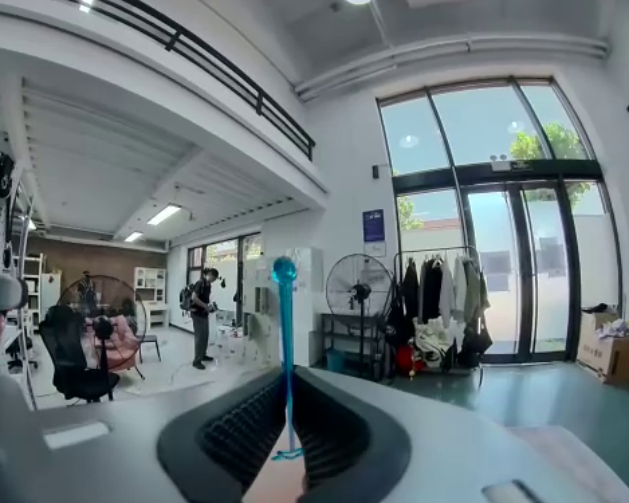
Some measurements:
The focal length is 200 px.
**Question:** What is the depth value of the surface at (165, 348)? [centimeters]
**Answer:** 318.1 cm

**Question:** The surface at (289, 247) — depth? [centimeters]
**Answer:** 341.5 cm

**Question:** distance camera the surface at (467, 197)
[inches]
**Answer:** 96.5 in

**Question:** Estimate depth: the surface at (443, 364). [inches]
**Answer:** 75.5 in

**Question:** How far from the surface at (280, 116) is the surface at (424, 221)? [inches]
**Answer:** 102.8 in

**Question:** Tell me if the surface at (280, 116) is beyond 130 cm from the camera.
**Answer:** yes

